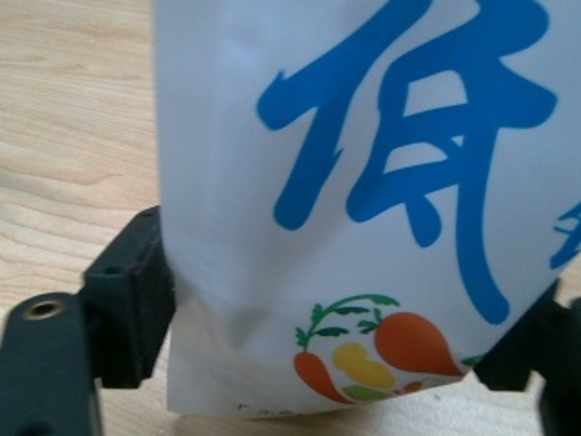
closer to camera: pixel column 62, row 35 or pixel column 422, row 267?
pixel column 422, row 267
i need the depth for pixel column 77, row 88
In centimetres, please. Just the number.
26.6
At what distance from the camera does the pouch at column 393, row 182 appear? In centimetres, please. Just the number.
5.6
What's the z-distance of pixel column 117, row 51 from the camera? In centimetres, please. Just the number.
30.4
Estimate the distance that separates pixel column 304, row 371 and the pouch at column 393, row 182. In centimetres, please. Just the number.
4.7
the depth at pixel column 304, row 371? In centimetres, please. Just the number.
8.2
